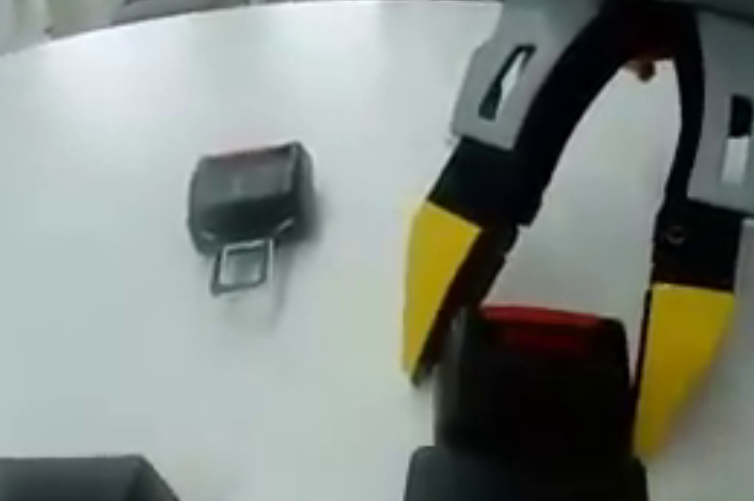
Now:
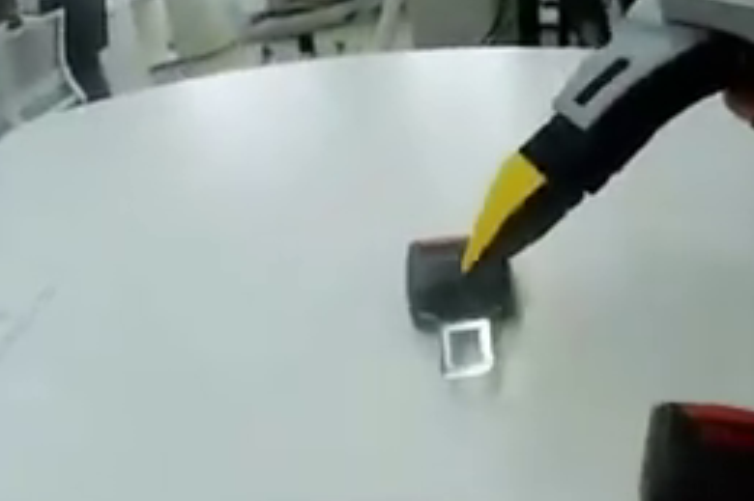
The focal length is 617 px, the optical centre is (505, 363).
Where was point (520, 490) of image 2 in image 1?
[288, 425]
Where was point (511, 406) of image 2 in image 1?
[290, 330]
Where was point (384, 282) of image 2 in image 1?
[175, 208]
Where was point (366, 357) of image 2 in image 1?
[140, 286]
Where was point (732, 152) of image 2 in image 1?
hidden
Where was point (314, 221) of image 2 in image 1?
[121, 158]
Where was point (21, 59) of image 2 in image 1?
out of view
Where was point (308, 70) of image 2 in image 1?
[155, 27]
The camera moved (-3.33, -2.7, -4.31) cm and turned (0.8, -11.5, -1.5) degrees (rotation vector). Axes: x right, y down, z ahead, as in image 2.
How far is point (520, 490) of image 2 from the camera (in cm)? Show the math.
Match in image 1: (288, 425)
Lens distortion: too large to triangulate
Estimated depth: about 21.9 cm
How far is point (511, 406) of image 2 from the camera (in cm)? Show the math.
Match in image 1: (290, 330)
Lens distortion: too large to triangulate
Estimated depth: about 24.9 cm
